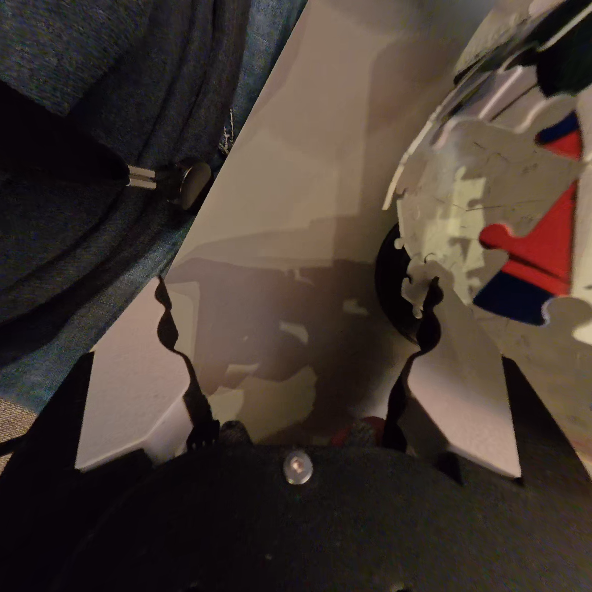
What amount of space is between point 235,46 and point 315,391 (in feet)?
0.704

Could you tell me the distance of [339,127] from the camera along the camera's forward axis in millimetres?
158

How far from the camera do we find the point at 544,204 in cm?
4.4

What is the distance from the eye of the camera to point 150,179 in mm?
119

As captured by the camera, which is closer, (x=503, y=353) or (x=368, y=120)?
(x=503, y=353)

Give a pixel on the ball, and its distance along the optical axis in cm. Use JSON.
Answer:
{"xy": [464, 198], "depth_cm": 6.1}

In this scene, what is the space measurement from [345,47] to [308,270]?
15.4 centimetres

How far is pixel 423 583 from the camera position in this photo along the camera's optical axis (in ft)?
0.121

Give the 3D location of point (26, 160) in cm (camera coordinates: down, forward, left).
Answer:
(-5.1, 9.4, 10.1)

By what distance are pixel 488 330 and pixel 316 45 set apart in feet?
0.664

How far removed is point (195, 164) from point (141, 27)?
0.051 meters

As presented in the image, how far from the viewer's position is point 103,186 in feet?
0.390

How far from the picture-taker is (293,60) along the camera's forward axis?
163mm

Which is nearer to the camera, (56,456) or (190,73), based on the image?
(56,456)

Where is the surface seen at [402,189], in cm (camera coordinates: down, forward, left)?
(-3.8, 8.8, -3.8)

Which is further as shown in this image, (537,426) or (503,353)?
(503,353)

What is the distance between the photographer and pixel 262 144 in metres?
0.155

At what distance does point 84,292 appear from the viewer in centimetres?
14.8
